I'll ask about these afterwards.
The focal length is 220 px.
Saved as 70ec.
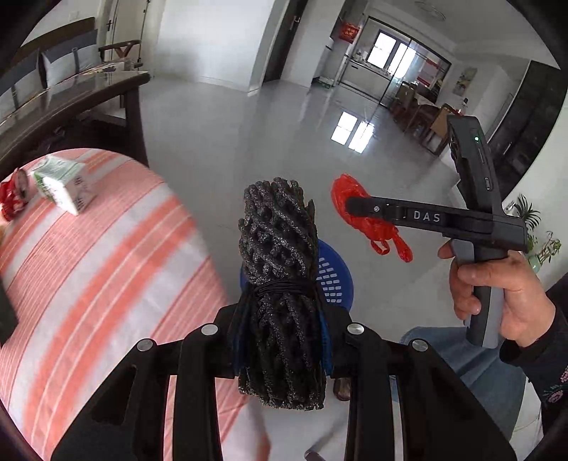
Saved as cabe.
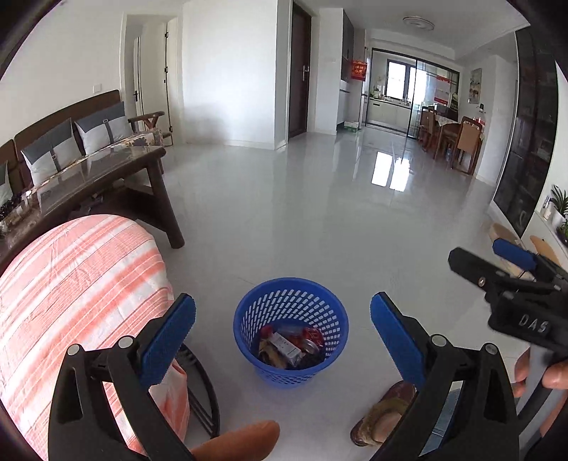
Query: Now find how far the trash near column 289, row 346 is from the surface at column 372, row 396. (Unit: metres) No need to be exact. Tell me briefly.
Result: 0.3 meters or so.
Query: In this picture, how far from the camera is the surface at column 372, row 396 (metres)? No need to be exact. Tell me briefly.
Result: Depth: 0.5 meters.
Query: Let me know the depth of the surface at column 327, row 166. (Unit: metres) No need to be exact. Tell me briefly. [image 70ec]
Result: I'd say 1.3 meters.
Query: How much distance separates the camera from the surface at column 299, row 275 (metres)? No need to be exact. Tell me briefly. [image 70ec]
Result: The camera is 0.1 meters from the surface at column 299, row 275.
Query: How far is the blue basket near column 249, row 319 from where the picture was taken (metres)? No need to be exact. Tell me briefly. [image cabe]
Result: Maybe 0.5 meters.
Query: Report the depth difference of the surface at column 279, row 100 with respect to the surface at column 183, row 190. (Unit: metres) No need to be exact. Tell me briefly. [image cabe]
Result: About 0.6 meters.
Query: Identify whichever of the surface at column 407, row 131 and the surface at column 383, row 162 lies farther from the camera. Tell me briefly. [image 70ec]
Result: That's the surface at column 407, row 131.
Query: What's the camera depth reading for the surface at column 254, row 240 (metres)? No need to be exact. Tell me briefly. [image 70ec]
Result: Somewhere near 0.1 meters.
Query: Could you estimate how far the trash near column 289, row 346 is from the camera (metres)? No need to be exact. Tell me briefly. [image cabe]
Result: I'd estimate 0.6 meters.
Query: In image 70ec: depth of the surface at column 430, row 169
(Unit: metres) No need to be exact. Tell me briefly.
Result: Roughly 2.3 meters.
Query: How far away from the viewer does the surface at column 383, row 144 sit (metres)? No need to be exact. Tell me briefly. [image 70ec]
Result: 2.1 meters.
